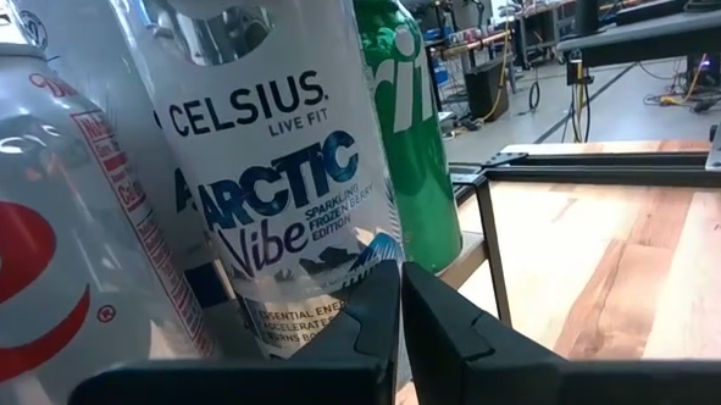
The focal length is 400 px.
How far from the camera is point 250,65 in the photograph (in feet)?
0.28

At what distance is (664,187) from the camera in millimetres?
492

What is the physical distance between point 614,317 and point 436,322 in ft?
1.07

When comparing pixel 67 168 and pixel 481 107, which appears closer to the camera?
pixel 67 168

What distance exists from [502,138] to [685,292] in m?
3.39

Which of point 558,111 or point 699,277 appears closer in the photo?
point 699,277

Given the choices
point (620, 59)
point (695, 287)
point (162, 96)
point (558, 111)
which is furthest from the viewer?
point (558, 111)

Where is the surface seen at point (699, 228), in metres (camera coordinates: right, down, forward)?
(0.348, 0.027, 0.398)

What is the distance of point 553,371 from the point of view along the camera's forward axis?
0.118 ft

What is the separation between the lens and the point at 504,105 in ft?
13.95

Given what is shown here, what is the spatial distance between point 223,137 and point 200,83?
0.041 feet

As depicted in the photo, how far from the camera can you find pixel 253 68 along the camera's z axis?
87mm

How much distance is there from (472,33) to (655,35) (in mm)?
3936

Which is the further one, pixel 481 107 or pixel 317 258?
pixel 481 107

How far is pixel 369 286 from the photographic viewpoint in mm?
87

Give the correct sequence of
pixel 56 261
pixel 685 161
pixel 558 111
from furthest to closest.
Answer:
pixel 558 111 > pixel 685 161 > pixel 56 261

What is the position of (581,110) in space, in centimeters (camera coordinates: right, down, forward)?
(60.6, -25.3, 107.7)

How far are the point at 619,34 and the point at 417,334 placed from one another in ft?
3.27

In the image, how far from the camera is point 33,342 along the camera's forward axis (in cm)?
6.8

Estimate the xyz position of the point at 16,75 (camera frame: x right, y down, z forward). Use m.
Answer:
(-0.064, -0.024, 0.074)

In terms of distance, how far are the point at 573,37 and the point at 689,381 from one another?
3.551 feet

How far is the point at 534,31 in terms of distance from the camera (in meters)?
4.72

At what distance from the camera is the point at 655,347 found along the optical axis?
0.29 metres
